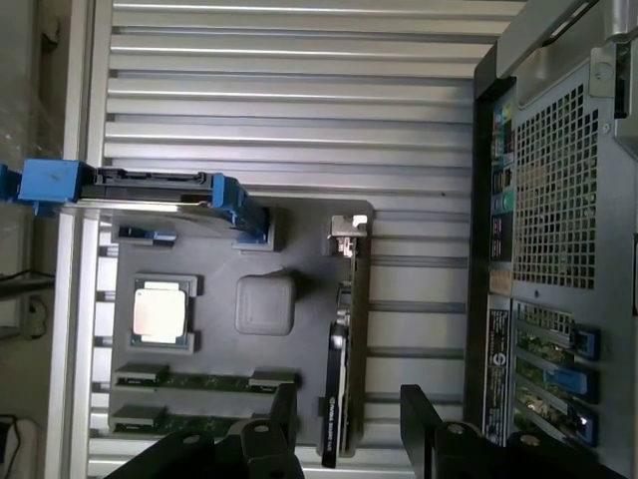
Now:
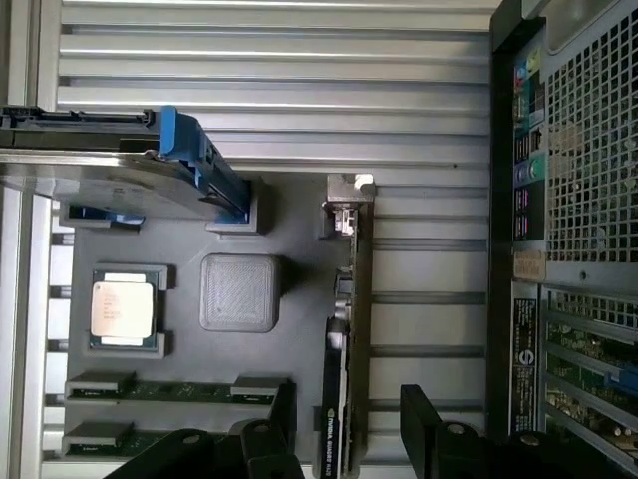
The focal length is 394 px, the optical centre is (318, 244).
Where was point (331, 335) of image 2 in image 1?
[333, 338]
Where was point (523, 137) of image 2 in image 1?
[499, 173]
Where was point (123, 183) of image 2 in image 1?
[174, 218]
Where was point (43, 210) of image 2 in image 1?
[92, 227]
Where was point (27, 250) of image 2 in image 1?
[77, 261]
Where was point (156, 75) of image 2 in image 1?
[187, 113]
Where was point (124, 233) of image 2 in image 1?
[160, 248]
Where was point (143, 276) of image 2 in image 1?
[176, 285]
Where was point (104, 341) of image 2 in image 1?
[143, 339]
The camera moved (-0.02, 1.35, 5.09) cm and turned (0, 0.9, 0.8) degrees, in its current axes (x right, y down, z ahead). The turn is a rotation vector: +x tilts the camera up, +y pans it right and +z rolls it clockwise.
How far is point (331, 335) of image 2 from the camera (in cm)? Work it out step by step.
Match in image 1: (333, 338)
Lens distortion: small
Corrected for the turn = (333, 338) rotated by (0, -0.9, -0.8) degrees = (328, 338)
Shift in x = 328 - 331 = -3 px, too small to triangulate
Estimated depth ≈ 21.3 cm
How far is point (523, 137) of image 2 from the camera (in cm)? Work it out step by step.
Match in image 1: (499, 173)
Lens distortion: small
Corrected for the turn = (499, 173) rotated by (0, -0.9, -0.8) degrees = (491, 171)
Shift in y = 171 - 137 = 34 px
Pixels from centre = 171 - 244 = -73 px
Depth = (focal length · move down - pixels from centre · move ahead) / shift = (394 · 1.35 - (-73) · 5.09) / 34 = (531.9 - (-371.57)) / 34 = 903.47 / 34 = 26.6 cm
